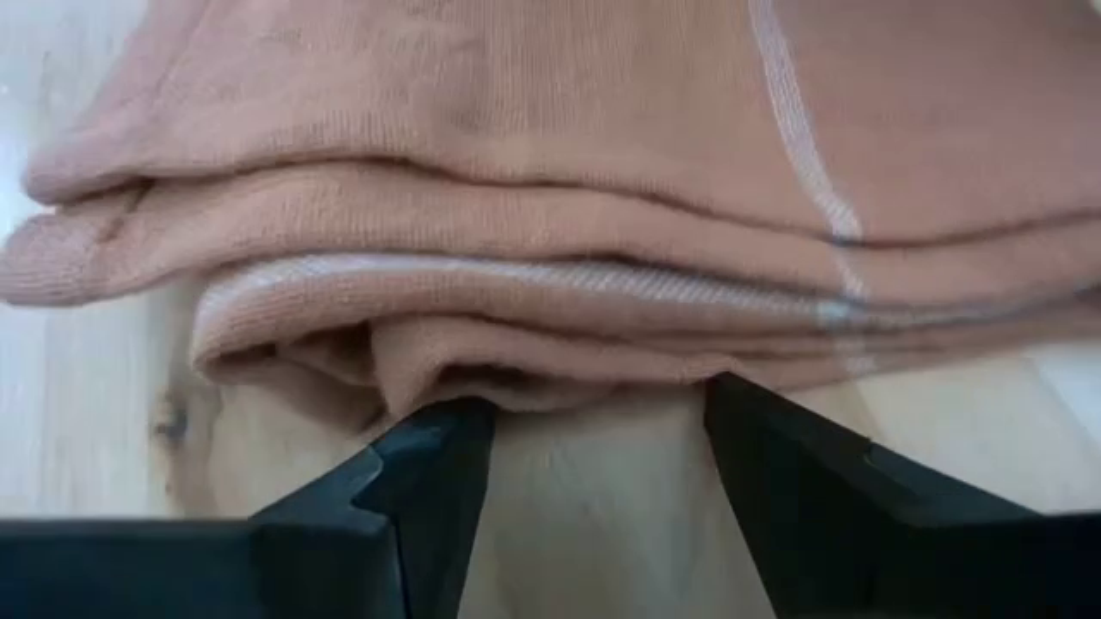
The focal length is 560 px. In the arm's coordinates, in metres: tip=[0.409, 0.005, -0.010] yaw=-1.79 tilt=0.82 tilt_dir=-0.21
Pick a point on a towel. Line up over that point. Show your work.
Towel: at (568, 207)
Going straight down, the gripper lands at: (606, 404)
Offset right in the picture: about -0.008 m
Offset up in the picture: about 0.025 m
Picture right, in the arm's axes = (cos(yaw), sin(yaw)) = (cos(-1.79), sin(-1.79)) = (-0.217, -0.976)
Picture up, in the arm's axes = (-sin(yaw), cos(yaw)) = (0.976, -0.217)
Move = offset right * picture right + offset up * picture up = -0.008 * (-0.217, -0.976) + 0.025 * (0.976, -0.217) = (0.026, 0.002) m
New position = tip + move = (0.409, 0.005) + (0.026, 0.002) = (0.435, 0.007) m
Length of the move = sqrt(0.026^2 + 0.002^2) = 0.026 m
Already lined up (within 0.02 m)? 0.026 >= 0.02, so no
